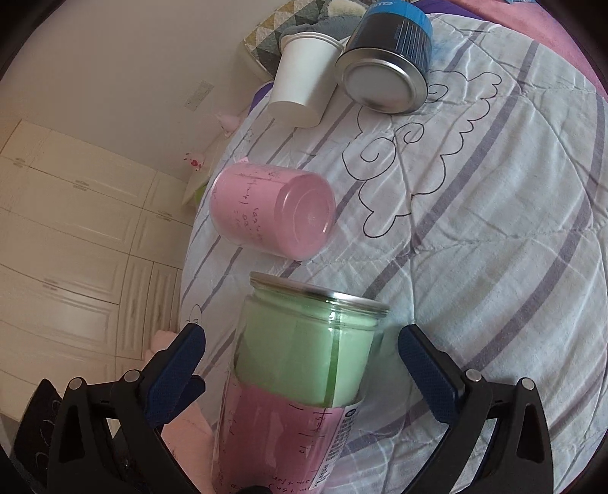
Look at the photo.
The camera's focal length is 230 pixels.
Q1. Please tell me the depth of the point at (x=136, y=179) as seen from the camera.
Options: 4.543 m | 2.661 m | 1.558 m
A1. 1.558 m

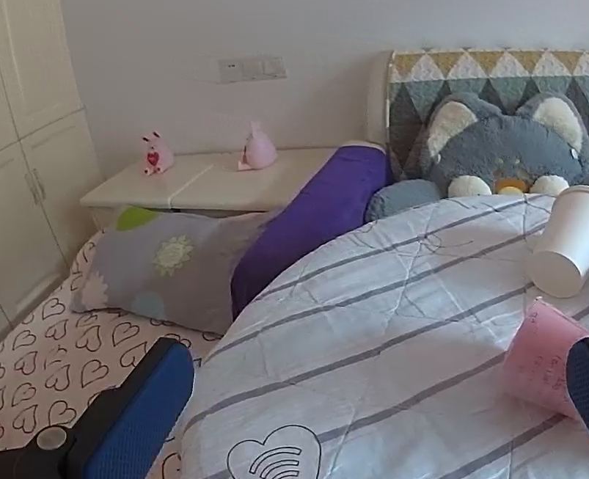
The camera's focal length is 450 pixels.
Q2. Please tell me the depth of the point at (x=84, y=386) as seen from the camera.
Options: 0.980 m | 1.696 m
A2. 0.980 m

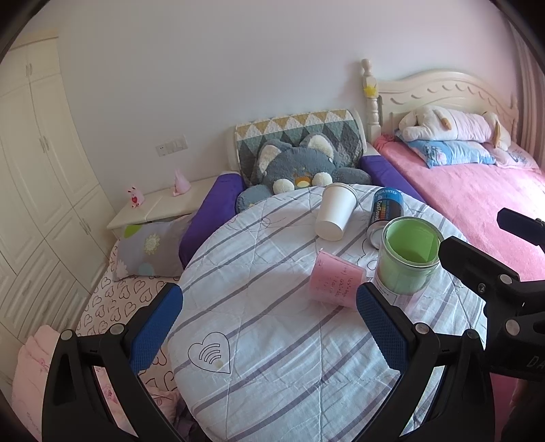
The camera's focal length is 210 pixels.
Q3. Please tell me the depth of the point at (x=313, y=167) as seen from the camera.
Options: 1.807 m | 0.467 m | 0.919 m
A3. 0.919 m

